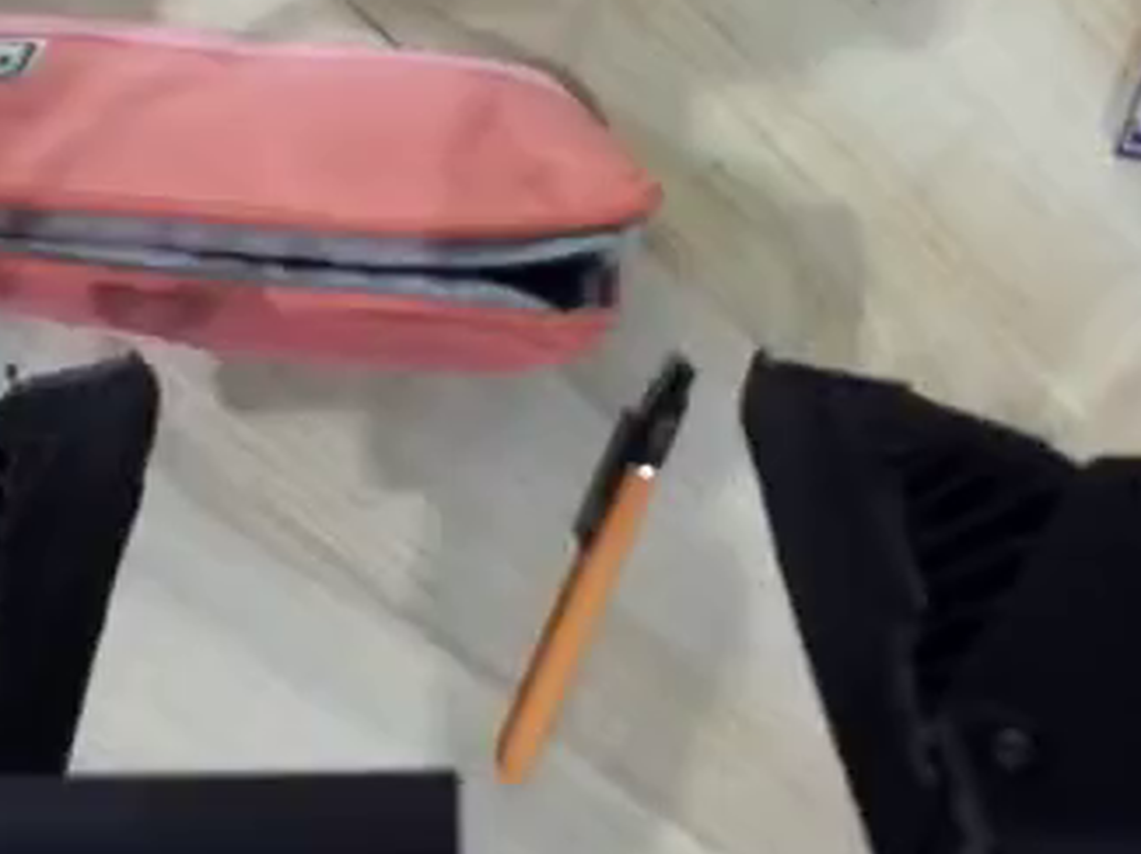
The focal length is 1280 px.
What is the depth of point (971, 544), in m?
0.139
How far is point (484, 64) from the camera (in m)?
0.343
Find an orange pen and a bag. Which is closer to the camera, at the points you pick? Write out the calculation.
Orange pen: at (614, 512), depth ≈ 38.7 cm
Bag: at (218, 194), depth ≈ 27.8 cm
Comparison: 27.8 < 38.7
Closer: bag
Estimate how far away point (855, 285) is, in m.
0.384
